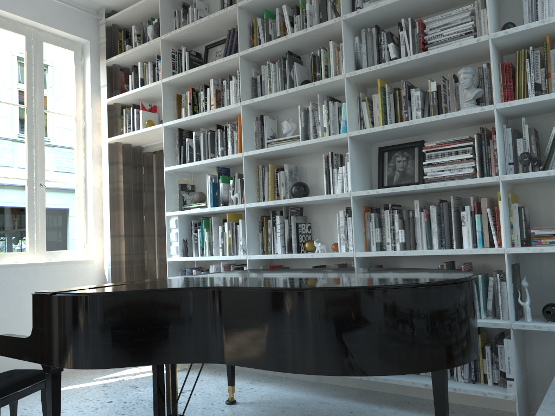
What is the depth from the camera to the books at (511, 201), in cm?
258.7
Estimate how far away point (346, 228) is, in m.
3.151
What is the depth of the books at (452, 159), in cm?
277.6
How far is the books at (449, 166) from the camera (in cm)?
277.9
